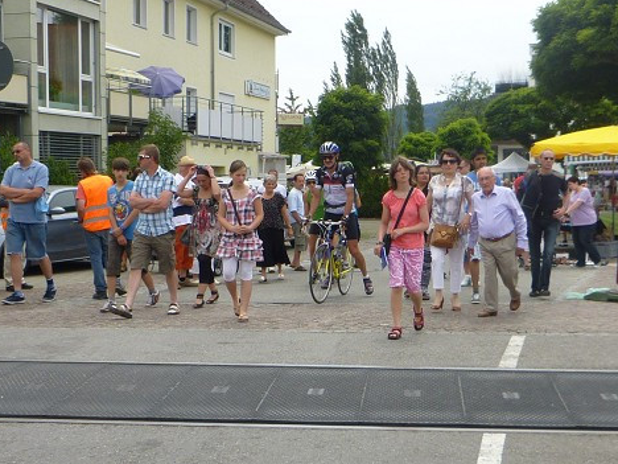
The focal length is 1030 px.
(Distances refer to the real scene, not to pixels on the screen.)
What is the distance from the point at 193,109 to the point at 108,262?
2599 cm

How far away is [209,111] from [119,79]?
23.3ft

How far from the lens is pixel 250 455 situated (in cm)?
599

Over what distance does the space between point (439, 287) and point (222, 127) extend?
94.7 ft

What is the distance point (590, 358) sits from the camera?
883 centimetres

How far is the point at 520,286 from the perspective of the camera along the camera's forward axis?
15844 millimetres

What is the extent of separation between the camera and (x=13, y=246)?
1348 centimetres

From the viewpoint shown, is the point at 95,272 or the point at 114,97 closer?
the point at 95,272

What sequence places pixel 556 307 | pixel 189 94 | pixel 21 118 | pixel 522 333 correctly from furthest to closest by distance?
1. pixel 189 94
2. pixel 21 118
3. pixel 556 307
4. pixel 522 333

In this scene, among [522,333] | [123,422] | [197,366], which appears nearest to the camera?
[123,422]

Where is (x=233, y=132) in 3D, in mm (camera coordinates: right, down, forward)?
(-3007, -3935, 41171)

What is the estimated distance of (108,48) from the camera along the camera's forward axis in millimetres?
32287

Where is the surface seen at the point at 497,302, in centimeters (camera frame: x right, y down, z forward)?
(219, 82, 1192)

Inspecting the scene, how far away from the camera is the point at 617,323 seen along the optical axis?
11087 mm

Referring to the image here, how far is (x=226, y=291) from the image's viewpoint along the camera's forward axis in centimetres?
1599

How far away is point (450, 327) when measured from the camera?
36.1 feet

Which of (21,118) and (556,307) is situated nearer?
(556,307)

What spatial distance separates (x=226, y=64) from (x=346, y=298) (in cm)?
2956

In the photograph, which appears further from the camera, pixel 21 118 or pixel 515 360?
pixel 21 118

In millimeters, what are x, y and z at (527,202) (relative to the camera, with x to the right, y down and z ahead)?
(3080, -408, 14430)

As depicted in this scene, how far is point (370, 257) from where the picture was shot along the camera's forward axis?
74.3 feet

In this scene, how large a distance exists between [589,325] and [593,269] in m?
8.81

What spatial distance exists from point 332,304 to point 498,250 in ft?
8.41
